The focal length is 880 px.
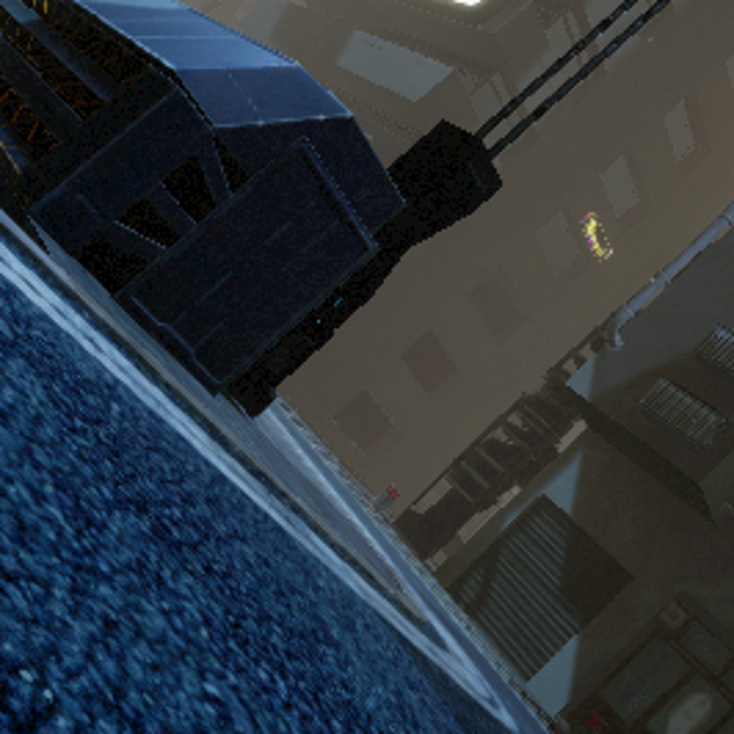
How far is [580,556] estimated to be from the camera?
15.7 m

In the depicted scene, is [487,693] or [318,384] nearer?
[487,693]

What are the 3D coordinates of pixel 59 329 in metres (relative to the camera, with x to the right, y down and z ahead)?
(-1.15, -0.15, 3.23)

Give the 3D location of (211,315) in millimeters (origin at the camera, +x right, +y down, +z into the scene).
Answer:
(-1091, -380, 6067)

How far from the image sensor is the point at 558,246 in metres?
30.8

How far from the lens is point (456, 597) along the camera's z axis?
53.6ft

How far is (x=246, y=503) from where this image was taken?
4.02m

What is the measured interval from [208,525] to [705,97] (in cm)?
3118

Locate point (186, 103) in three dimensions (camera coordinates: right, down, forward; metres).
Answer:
(-1.11, -1.62, 5.20)

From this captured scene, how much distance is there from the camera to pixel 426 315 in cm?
2827

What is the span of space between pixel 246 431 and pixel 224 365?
62 cm

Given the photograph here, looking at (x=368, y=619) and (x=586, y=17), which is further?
(x=586, y=17)

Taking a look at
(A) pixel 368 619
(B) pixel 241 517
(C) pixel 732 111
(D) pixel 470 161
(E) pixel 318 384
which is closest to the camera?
(B) pixel 241 517

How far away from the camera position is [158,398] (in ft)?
13.4

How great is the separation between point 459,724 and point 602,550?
11586 millimetres

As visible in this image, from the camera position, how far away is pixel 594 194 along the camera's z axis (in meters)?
29.5

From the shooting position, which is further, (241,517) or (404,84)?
(404,84)

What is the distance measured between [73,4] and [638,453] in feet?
38.5

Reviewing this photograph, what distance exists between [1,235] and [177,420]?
114cm

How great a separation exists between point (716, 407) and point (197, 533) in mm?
13128

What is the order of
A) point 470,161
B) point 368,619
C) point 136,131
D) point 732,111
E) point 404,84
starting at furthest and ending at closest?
point 732,111
point 404,84
point 470,161
point 136,131
point 368,619

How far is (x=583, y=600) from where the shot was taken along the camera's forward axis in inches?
601

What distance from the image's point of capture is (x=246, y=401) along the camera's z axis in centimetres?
733
